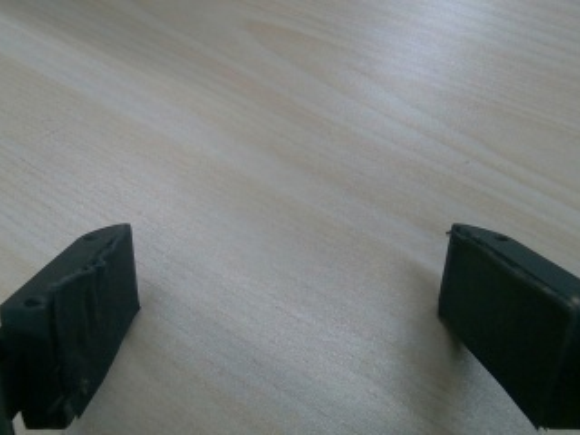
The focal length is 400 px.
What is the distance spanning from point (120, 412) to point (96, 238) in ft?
0.138

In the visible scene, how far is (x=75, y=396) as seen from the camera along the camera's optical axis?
0.063m

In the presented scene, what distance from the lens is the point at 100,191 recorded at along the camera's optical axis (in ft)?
0.377

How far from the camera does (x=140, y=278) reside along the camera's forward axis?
0.339 ft

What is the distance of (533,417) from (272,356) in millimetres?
53

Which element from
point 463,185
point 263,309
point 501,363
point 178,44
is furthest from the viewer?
point 178,44

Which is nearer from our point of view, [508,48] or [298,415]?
[298,415]

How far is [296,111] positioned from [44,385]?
108mm

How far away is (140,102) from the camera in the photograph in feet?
0.436

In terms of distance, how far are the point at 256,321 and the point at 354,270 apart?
3.0cm

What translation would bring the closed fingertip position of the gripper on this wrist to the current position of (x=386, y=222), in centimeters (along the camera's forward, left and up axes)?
(0.5, -3.0, 0.5)

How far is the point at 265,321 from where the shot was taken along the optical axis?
0.330 feet

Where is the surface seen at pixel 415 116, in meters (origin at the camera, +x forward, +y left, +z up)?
(0.139, -0.043, 0.034)

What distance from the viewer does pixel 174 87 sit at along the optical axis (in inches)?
5.42

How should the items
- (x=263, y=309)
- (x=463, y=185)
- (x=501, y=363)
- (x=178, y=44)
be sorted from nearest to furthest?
(x=501, y=363) < (x=263, y=309) < (x=463, y=185) < (x=178, y=44)

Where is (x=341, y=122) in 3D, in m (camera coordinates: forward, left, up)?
(0.135, -0.017, 0.032)

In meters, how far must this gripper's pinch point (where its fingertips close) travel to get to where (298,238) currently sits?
0.004

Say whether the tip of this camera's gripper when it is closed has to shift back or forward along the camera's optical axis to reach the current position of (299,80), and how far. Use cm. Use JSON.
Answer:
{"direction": "forward", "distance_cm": 3.1}

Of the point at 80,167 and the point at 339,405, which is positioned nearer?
the point at 339,405

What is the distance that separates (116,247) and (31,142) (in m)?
0.074

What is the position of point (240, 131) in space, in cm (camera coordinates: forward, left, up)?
(13.0, 1.7, 2.9)

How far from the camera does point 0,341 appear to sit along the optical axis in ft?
0.185

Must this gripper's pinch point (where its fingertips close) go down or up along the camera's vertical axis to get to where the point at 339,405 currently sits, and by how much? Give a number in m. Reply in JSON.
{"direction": "down", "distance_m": 0.037}

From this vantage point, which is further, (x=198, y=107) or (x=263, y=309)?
(x=198, y=107)

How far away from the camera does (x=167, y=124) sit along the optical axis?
0.424 ft

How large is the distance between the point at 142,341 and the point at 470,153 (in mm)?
114

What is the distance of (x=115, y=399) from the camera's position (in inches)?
3.49
